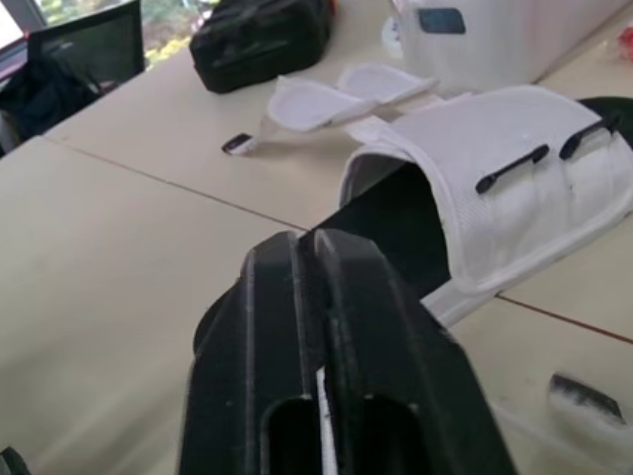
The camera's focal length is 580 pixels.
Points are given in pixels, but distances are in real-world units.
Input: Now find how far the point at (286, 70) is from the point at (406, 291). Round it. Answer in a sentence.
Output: The distance of the point at (406, 291) from the point at (286, 70) is about 54 cm.
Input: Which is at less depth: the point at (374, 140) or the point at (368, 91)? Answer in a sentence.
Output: When the point at (374, 140) and the point at (368, 91) are compared by distance to the camera, the closer is the point at (374, 140).
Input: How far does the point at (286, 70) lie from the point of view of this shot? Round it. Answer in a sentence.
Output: The point at (286, 70) appears at a camera distance of 59 cm.
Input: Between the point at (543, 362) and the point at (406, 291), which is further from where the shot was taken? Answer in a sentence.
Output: Between the point at (406, 291) and the point at (543, 362), the greater distance from the camera belongs to the point at (543, 362).
